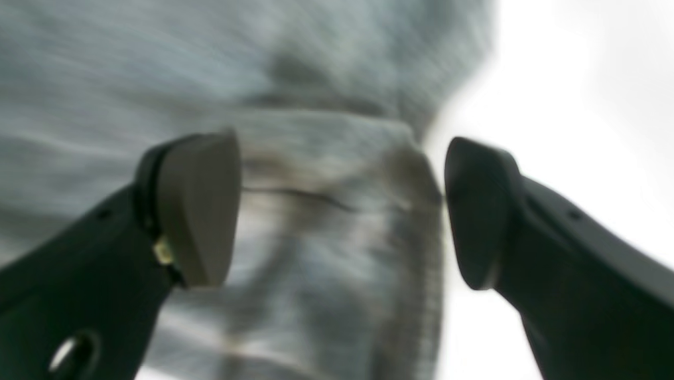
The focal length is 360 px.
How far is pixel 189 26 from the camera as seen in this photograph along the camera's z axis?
140 mm

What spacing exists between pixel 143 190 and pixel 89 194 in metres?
0.086

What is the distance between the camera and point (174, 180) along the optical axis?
0.247 feet

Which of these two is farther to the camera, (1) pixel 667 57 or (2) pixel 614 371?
(1) pixel 667 57

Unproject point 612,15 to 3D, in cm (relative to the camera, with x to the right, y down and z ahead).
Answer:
(9.2, -5.8, 11.8)

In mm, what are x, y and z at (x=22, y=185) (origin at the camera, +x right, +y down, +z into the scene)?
(-125, -2, 144)

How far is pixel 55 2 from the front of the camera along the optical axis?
0.152 metres

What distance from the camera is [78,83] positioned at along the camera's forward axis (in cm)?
13.3

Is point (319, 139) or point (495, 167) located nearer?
point (495, 167)

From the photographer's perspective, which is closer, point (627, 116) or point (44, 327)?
point (44, 327)

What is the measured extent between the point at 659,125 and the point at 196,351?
185 millimetres

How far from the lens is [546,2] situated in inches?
4.79

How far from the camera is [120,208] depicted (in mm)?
75

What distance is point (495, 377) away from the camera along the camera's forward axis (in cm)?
14.8

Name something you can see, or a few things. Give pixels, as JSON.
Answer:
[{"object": "T-shirt", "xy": [326, 260]}]

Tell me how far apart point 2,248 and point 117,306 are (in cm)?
13.0

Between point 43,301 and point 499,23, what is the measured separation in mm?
144

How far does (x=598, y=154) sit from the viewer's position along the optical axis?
12.5 cm
